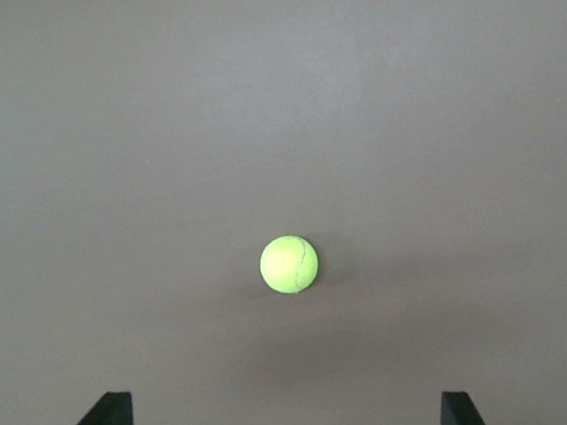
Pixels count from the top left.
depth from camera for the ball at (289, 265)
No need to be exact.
58 centimeters

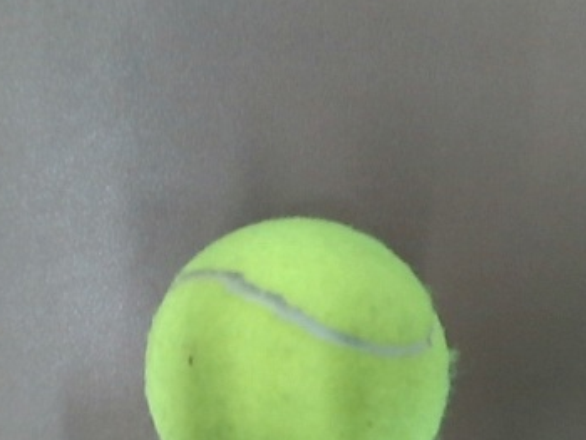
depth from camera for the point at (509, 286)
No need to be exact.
18 centimeters

